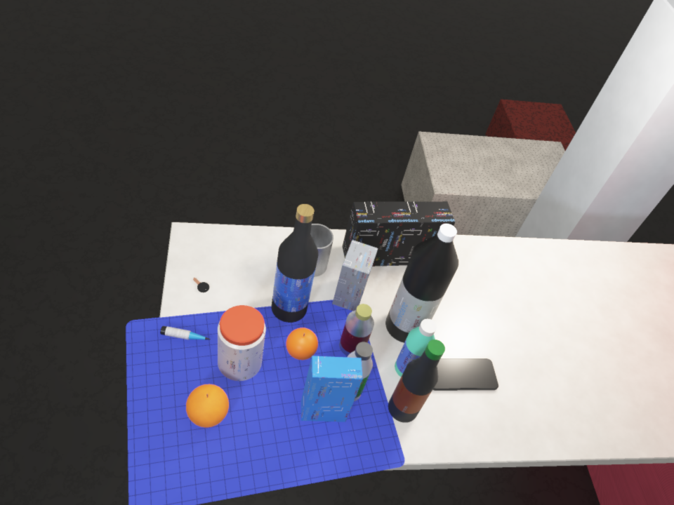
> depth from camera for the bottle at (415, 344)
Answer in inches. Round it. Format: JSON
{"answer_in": 44}
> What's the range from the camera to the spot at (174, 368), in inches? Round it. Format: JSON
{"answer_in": 45}
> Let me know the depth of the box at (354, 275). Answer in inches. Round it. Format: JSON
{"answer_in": 47}
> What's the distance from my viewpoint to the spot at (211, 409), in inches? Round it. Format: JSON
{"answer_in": 41}
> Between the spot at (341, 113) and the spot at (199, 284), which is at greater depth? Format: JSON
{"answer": "spot at (341, 113)"}
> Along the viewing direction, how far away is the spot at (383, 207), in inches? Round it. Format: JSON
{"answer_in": 51}
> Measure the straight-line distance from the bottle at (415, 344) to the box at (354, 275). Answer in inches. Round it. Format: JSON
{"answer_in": 7}
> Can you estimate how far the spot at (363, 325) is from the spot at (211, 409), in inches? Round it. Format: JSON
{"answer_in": 12}
